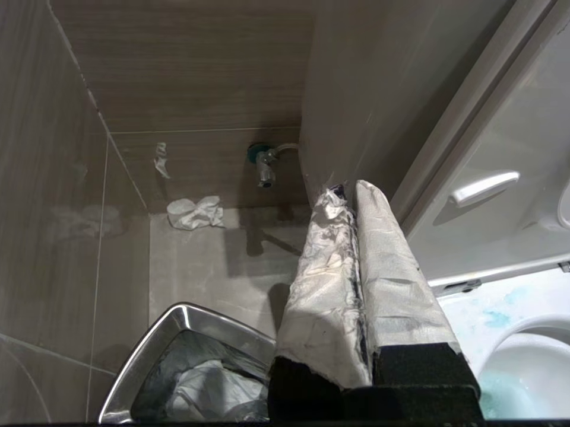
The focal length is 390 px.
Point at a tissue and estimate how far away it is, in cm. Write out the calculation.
Pixel: (191, 215)
Edge pixels: (168, 216), (222, 211)
Size in pixels = √((222 - 168)² + (216 - 211)²) = 54 px
Physical size ≈ 11.2 cm
Depth = focal length × physical size / size in pixels = 390 × 11.2 / 54 = 80.9 cm
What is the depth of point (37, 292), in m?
0.362
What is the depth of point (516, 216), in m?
0.297
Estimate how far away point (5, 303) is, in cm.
31.7
